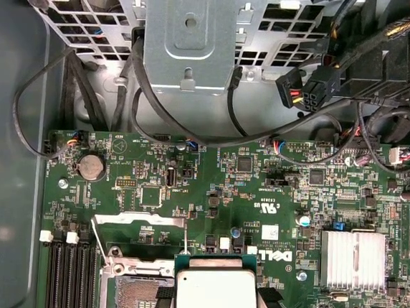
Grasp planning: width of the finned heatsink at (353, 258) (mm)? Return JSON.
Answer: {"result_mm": 46}
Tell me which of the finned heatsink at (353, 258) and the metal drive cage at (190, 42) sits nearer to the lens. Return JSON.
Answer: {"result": "metal drive cage"}
